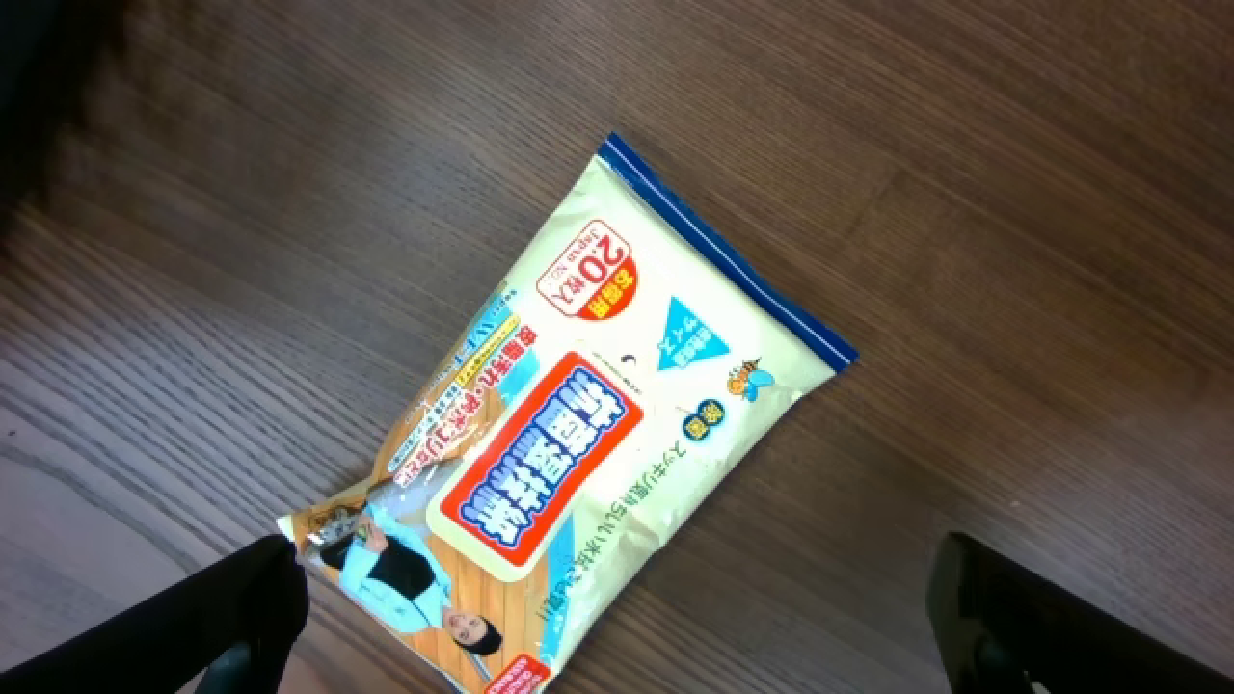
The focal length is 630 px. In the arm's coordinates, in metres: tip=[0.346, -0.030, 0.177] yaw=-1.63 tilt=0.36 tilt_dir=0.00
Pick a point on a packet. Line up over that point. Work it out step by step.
Packet: pixel (631, 359)
Spot straight below the gripper: (624, 393)
Error right in the image ≈ 0.003 m
Error up in the image ≈ 0.014 m
Image right, in the arm's axes = (cos(yaw), sin(yaw)) = (cos(-1.63), sin(-1.63)) = (-0.059, -0.998)
Image up, in the arm's axes = (-sin(yaw), cos(yaw)) = (0.998, -0.059)
Move = error right · image right + error up · image up = 0.003 · (-0.059, -0.998) + 0.014 · (0.998, -0.059) = (0.014, -0.004) m
New position = tip + move = (0.346, -0.030) + (0.014, -0.004) = (0.360, -0.034) m
Distance to move = √(0.014² + (-0.004)²) = 0.015 m
Lined up before moving (within 0.02 m)? 0.015 < 0.02, so yes
